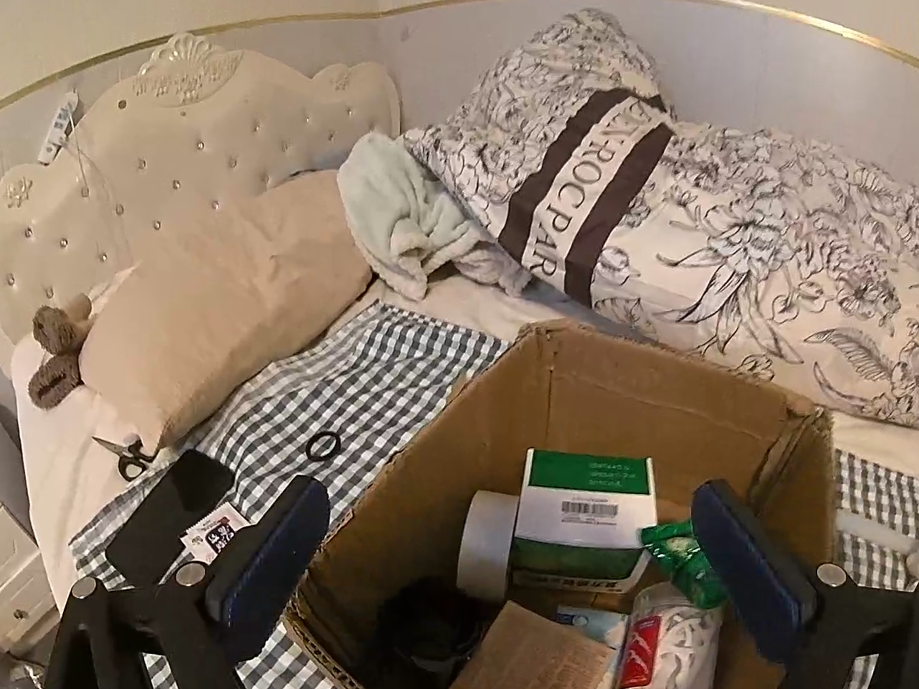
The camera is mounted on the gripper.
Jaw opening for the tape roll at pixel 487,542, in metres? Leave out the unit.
0.030
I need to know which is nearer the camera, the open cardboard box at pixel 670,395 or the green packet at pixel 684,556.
green packet
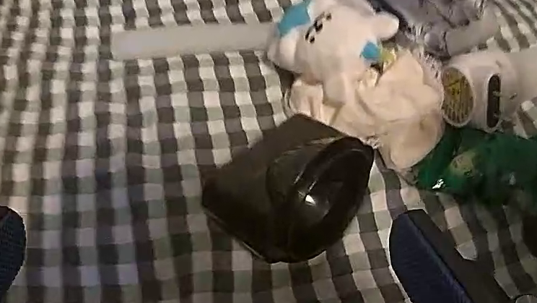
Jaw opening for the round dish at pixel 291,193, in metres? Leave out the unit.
0.071
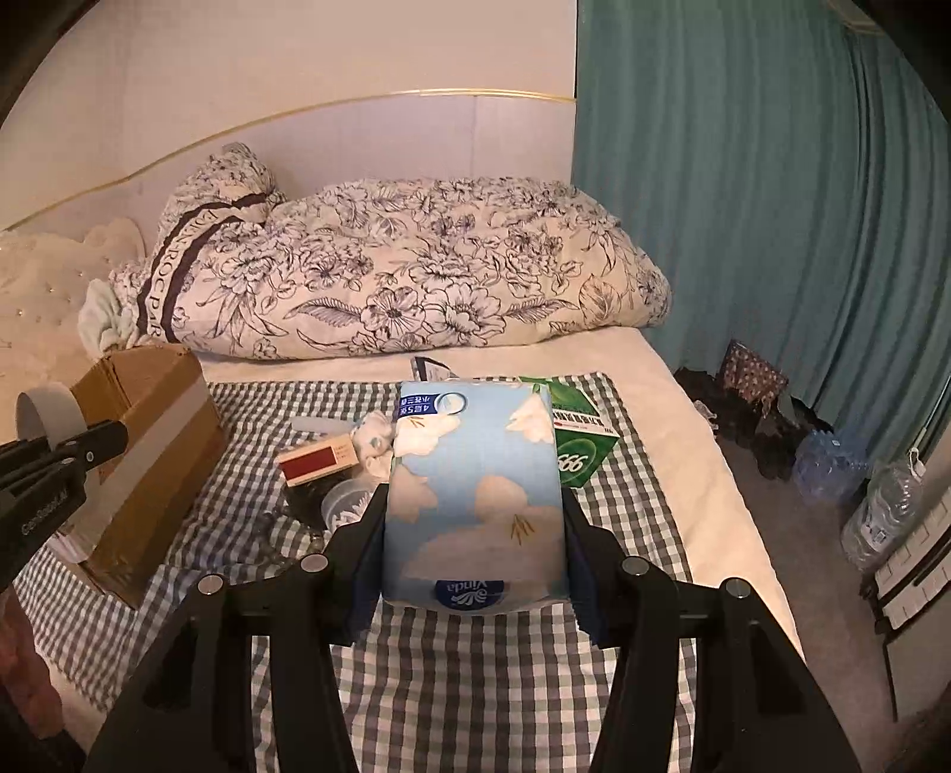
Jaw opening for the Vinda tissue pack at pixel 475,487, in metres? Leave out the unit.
0.049
